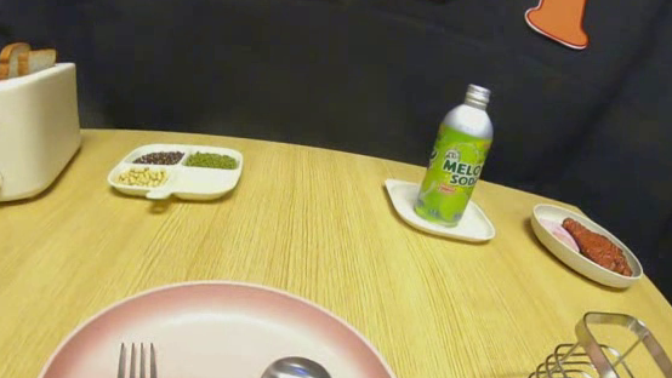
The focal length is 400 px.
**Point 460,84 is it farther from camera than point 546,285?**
Yes

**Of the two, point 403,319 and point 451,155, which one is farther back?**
Point 451,155

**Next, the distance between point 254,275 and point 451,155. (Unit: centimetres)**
26.4 centimetres

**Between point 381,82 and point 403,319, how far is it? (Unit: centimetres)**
53.7 centimetres

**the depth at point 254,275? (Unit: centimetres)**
31.2 centimetres

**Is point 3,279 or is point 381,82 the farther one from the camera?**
Point 381,82

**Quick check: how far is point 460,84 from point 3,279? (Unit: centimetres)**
76.0 centimetres

